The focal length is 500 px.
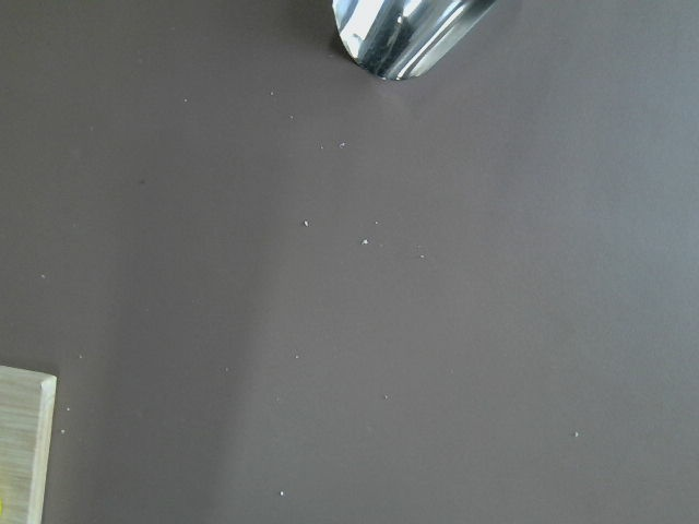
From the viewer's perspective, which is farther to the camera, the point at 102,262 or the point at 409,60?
the point at 102,262

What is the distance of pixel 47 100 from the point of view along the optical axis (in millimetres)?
313

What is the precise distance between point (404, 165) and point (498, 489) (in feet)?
0.73

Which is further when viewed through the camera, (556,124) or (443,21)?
(556,124)

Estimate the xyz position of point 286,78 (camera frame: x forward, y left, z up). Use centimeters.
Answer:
(31.3, 4.0, 11.3)

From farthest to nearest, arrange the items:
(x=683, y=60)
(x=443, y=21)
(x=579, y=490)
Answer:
(x=579, y=490) → (x=683, y=60) → (x=443, y=21)

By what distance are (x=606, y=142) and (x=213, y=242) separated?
25.6 centimetres

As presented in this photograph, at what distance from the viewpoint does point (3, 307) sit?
12.75 inches

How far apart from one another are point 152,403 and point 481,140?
271 mm

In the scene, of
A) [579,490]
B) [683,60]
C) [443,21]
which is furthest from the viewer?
[579,490]

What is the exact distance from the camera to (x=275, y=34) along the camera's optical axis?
31.0 centimetres

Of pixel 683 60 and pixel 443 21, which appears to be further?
pixel 683 60

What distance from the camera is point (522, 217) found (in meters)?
0.32

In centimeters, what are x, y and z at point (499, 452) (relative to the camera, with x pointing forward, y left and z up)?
(33.5, -9.9, -12.8)

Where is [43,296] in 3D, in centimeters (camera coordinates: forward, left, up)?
(32.3, 19.7, -2.3)

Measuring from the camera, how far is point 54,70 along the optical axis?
31.1 centimetres

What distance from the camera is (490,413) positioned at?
333 mm

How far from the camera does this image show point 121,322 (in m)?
0.33

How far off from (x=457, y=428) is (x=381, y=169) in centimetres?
17.6

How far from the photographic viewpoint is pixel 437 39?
11.76 inches

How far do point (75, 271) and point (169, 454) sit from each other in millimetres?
134

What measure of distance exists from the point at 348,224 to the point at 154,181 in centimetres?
12.5

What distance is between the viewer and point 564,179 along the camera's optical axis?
32.0cm
